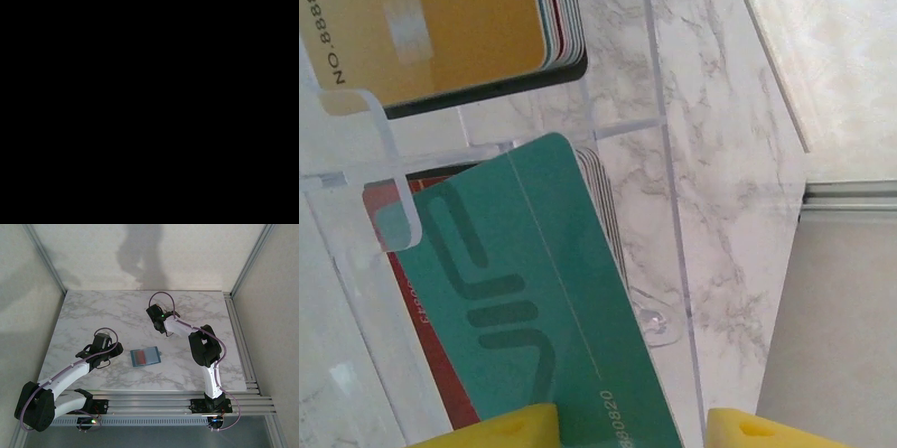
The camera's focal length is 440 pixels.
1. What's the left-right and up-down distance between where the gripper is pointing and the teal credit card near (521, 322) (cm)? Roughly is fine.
2 to the left; 2 up
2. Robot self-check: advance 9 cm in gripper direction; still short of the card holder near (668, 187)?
yes
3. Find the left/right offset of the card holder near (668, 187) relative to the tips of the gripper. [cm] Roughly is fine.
2 to the right
